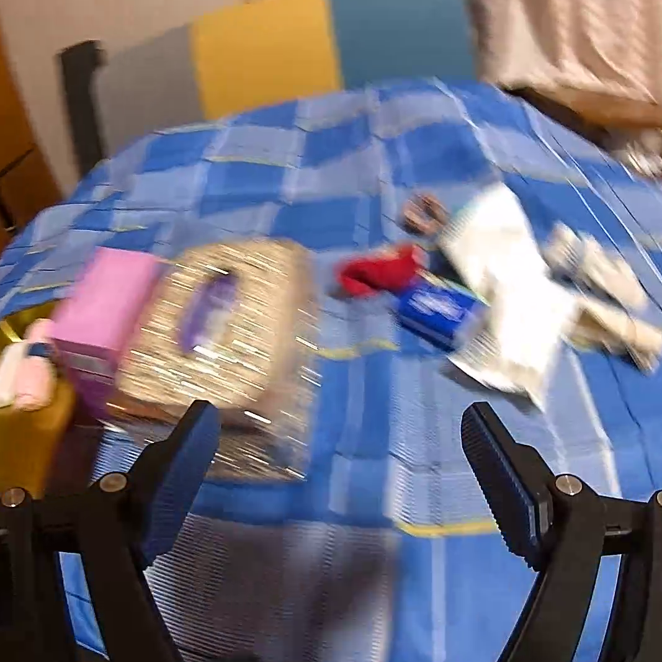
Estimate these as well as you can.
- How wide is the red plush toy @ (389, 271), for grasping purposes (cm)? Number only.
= 4.0
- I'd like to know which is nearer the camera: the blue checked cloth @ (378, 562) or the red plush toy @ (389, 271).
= blue checked cloth
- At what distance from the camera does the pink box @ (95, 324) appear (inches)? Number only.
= 8.8
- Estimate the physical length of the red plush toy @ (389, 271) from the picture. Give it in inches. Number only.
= 3.4
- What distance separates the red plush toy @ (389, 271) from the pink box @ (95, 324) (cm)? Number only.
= 26.3
